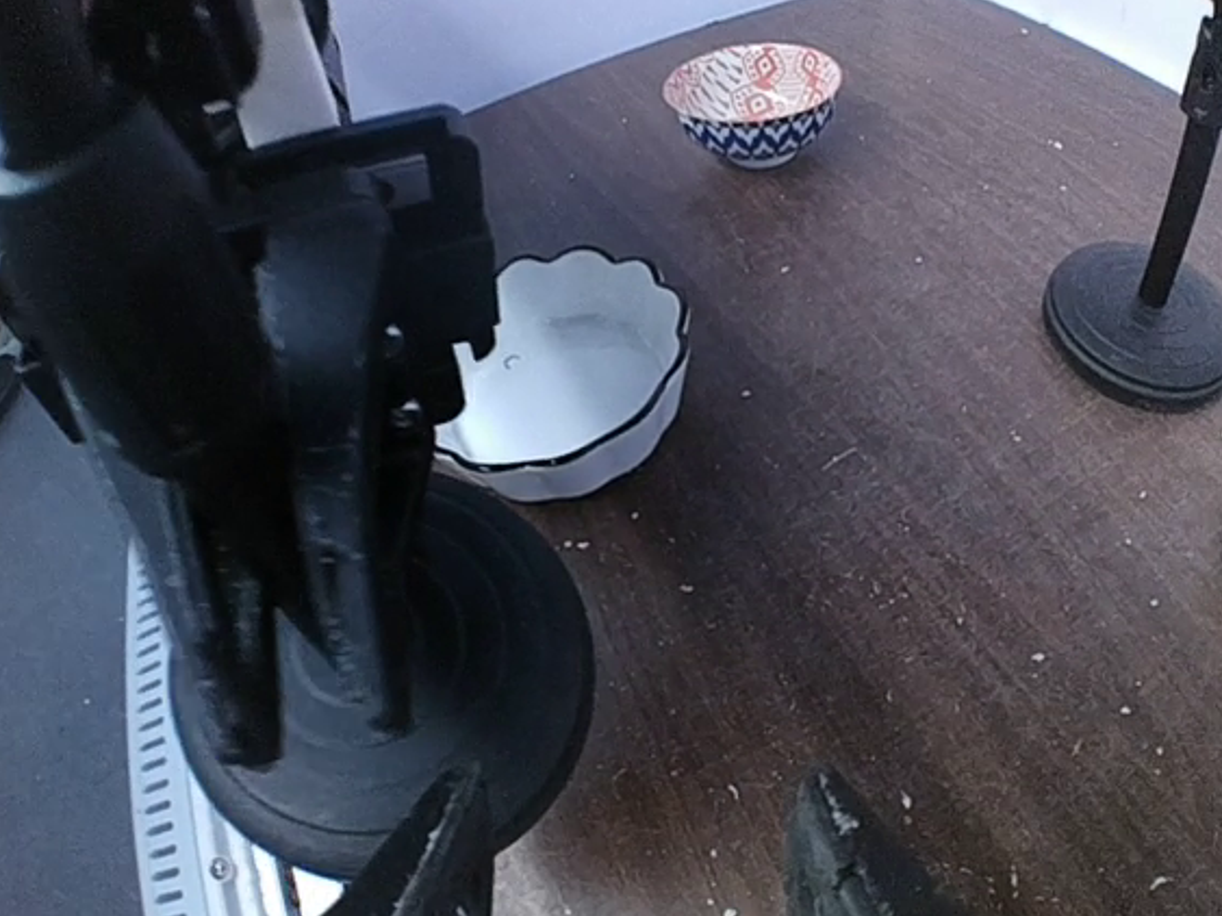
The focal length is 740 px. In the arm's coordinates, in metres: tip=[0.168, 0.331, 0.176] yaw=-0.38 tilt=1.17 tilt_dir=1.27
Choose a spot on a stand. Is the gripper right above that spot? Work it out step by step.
Stand: at (1147, 331)
Going straight down, the gripper lands at: (735, 893)
Offset right in the picture ≈ 0.226 m
Offset up in the picture ≈ 0.201 m
Picture right, in the arm's axes = (cos(yaw), sin(yaw)) = (cos(-0.38), sin(-0.38)) = (0.929, -0.371)
Picture up, in the arm's axes = (-sin(yaw), cos(yaw)) = (0.371, 0.929)
Move = offset right × picture right + offset up × picture up = 0.226 × (0.929, -0.371) + 0.201 × (0.371, 0.929) = (0.285, 0.103) m
Target = tip + move = (0.168, 0.331) + (0.285, 0.103) = (0.453, 0.434) m
Length of the move = √(0.285² + 0.103²) = 0.303 m
Lined up (within 0.02 m)? 0.303 ≥ 0.02, so no
